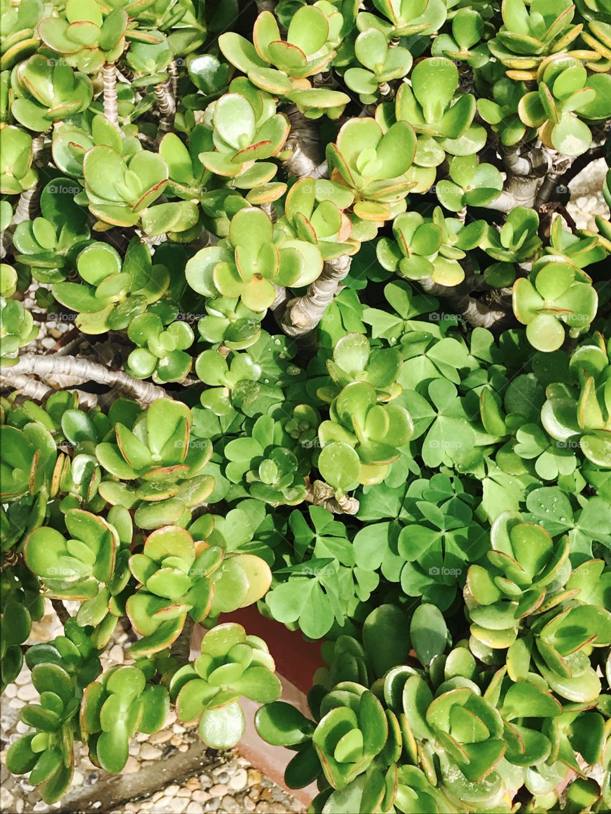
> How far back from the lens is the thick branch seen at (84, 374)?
About 73.5 centimeters.
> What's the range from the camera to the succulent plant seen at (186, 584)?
About 61.2 centimeters.
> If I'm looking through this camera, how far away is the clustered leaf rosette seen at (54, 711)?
About 61.6 centimeters.
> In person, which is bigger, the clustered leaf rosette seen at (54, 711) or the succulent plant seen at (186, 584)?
The clustered leaf rosette.
